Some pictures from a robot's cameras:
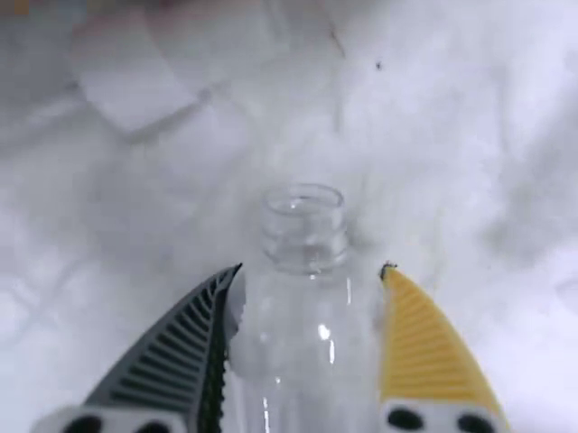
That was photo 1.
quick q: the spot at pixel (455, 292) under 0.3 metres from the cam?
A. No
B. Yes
B
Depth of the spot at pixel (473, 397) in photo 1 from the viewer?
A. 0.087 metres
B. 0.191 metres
A
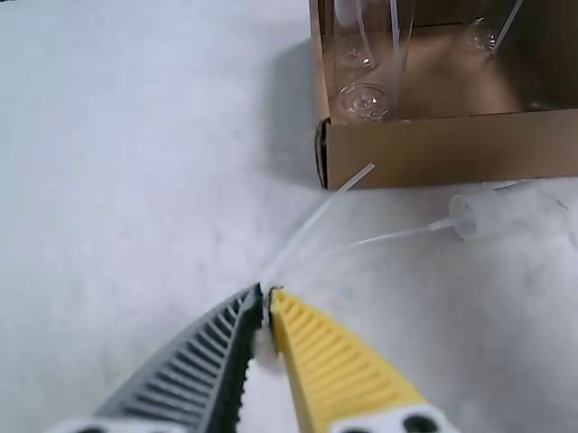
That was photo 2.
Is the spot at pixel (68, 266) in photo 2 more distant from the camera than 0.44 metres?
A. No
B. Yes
A
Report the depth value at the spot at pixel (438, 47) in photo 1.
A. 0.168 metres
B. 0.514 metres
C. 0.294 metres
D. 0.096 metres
D
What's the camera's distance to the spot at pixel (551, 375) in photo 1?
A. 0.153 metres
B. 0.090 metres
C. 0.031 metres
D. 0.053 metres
A
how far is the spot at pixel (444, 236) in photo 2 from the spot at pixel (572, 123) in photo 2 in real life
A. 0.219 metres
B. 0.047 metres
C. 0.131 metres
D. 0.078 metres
D
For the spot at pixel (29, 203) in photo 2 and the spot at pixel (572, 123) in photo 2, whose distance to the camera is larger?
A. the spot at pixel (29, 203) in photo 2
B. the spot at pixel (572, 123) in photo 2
A
